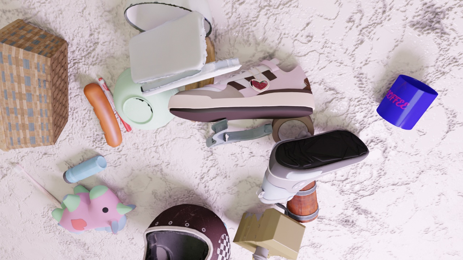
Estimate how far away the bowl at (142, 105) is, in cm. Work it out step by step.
Edge pixels: (113, 90), (174, 116)
True span parallel to the image plane: about 14.4 cm
Apparent span = sqrt((174 - 113)^2 + (116 - 90)^2) = 66 px
Focal length: about 330 px
Depth = focal length * true span / apparent span = 330 * 14.4 / 66 = 72.0 cm
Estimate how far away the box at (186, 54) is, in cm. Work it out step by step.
Edge pixels: (141, 90), (239, 60)
True span parallel to the image plane: about 18.5 cm
Apparent span = sqrt((239 - 141)^2 + (90 - 60)^2) = 102 px
Depth = focal length * true span / apparent span = 330 * 18.5 / 102 = 59.9 cm
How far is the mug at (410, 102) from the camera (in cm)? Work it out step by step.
Edge pixels: (421, 81), (392, 124)
True span parallel to the image plane: about 10.6 cm
Apparent span = sqrt((421 - 392)^2 + (124 - 81)^2) = 52 px
Depth = focal length * true span / apparent span = 330 * 10.6 / 52 = 67.3 cm
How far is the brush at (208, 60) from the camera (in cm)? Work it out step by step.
Edge pixels: (209, 36), (186, 90)
True span parallel to the image plane: about 12.4 cm
Apparent span = sqrt((209 - 186)^2 + (90 - 36)^2) = 59 px
Depth = focal length * true span / apparent span = 330 * 12.4 / 59 = 69.4 cm
